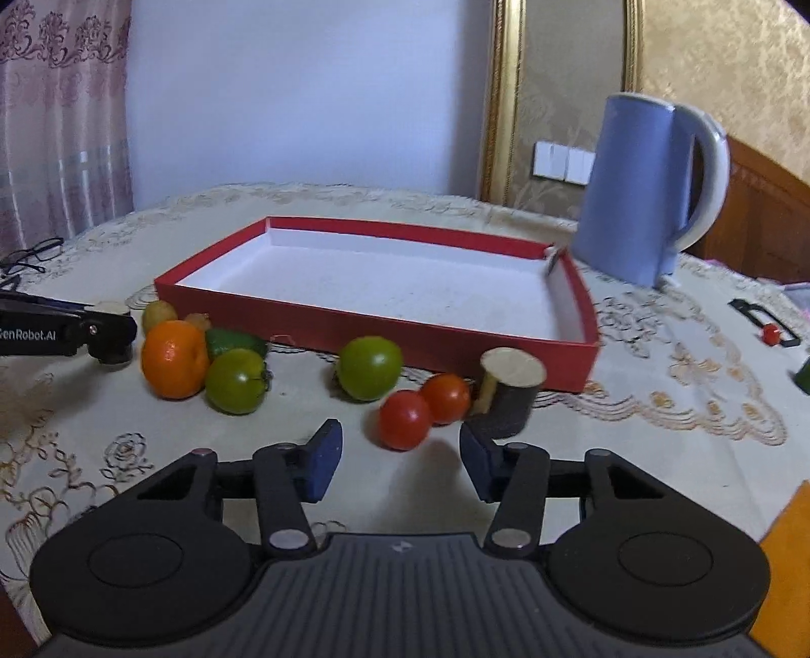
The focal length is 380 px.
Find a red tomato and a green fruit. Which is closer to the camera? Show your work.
Red tomato: pixel (406, 421), depth ≈ 16.9 cm
Green fruit: pixel (369, 364), depth ≈ 19.3 cm
Comparison: 16.9 < 19.3
Answer: red tomato
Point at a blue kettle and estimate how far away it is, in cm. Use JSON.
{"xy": [634, 227], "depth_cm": 37.3}
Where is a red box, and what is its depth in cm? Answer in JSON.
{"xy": [305, 263], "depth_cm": 36.7}
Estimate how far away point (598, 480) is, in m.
0.073
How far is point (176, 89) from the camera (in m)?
0.889
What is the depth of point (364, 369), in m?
0.193
